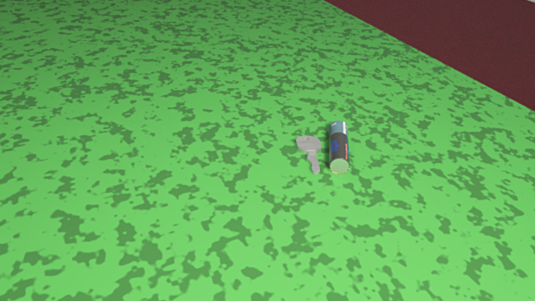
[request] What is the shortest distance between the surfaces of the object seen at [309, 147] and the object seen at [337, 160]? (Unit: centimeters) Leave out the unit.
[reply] 0.6
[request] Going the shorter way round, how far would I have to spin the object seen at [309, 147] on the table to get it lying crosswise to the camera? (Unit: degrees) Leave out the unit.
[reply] 87
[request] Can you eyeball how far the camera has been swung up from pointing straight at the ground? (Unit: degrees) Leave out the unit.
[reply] 54
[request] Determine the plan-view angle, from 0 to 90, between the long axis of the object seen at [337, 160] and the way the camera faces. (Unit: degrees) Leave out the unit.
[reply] 5
